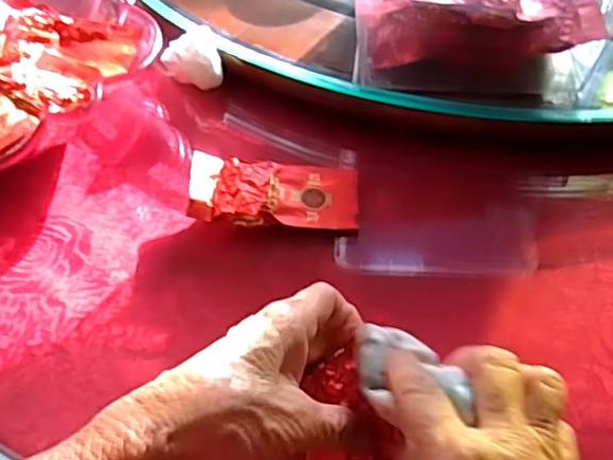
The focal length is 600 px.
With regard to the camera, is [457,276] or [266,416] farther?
[457,276]

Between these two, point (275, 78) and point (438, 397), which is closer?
point (438, 397)

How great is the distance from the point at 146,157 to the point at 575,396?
13.41 inches

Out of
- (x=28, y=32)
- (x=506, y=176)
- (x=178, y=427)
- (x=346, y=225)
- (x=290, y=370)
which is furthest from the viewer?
(x=506, y=176)

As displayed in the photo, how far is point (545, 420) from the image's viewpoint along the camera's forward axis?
0.254 metres

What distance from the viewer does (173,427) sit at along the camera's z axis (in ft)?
0.772

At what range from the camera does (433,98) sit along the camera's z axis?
44.7cm

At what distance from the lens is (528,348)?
0.356 metres

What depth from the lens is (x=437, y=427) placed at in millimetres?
242

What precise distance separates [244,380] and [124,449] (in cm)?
5.1

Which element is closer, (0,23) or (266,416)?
(266,416)

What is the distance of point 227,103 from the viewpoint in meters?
0.512

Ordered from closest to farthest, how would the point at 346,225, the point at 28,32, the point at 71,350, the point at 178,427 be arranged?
1. the point at 178,427
2. the point at 71,350
3. the point at 346,225
4. the point at 28,32

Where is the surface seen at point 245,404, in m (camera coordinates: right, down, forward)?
(-0.024, 0.070, 0.246)

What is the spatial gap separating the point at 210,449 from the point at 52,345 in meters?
0.169

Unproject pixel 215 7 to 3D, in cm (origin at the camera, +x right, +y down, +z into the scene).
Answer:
(-7.4, -18.2, 49.9)

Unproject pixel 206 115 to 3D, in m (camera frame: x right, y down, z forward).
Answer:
(-0.083, -0.097, 0.518)

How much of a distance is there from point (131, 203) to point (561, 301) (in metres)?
0.300

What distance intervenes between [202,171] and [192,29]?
0.127 metres

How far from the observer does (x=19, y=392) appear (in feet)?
1.151

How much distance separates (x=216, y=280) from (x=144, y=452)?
0.565ft

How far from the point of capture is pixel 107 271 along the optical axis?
15.75 inches

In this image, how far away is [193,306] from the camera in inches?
15.14
